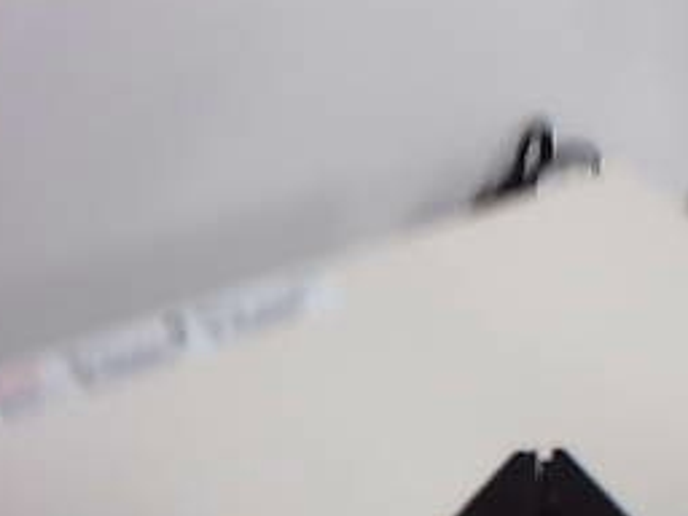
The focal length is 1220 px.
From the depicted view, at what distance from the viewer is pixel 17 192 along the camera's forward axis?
66.2 cm

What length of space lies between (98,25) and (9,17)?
43mm

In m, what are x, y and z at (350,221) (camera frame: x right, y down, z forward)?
(0.004, -0.023, 0.795)

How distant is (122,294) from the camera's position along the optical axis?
2.408 feet

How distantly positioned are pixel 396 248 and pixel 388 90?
211 mm

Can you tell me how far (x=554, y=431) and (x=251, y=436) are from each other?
0.374 ft

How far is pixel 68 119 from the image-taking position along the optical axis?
25.78 inches

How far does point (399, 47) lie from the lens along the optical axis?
0.74 m

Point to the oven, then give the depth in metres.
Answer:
[388,436], 0.462 metres

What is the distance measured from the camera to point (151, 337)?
0.51 metres

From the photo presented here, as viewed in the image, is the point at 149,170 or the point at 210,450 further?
the point at 149,170

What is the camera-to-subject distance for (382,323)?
51.9cm

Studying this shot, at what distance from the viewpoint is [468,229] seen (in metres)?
0.58

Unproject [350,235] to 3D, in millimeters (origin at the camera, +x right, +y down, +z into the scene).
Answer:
(4, -15, 801)

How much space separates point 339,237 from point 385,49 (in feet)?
0.43

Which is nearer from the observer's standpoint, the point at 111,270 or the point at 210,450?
the point at 210,450

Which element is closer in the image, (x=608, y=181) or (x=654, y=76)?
(x=608, y=181)

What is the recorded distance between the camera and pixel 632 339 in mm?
507
